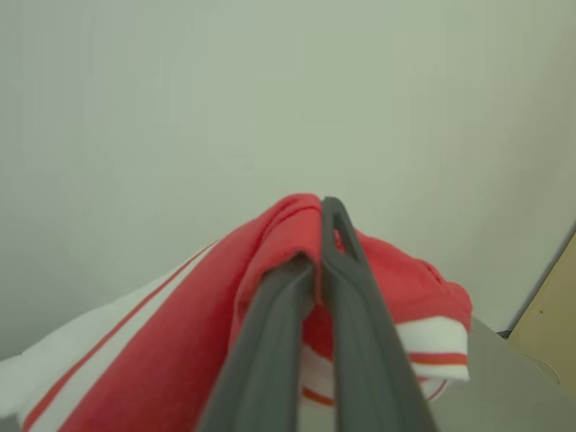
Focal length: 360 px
Where along the depth axis is the surface at (255, 100), counting from the camera? I need it in millimetres. A rough figure will do. Tell me briefly. -> About 446 mm.
how far away is the surface at (443, 48) from the camera in this shot
I need it in millimetres. A rough figure will do. Tell me briefly. -> About 477 mm.
Any idea how far the surface at (443, 48) is from the surface at (121, 113)? I need it in millimetres. A rough figure will do. Tell me briefly. -> Straight line: 415 mm.
I'd like the distance from the camera to the surface at (121, 113). I need it in millimetres. A rough figure will do. Tell me briefly. -> Looks like 417 mm.
How far is the surface at (351, 157) from me, looking through this camera? I need it in millimetres. A rough figure will do. Tell me briefly. -> Around 522 mm.
Need depth of the surface at (128, 184) from the camera. I need it in millimetres. A rough figure will do. Answer in a sentence. -> The camera is 463 mm from the surface at (128, 184).
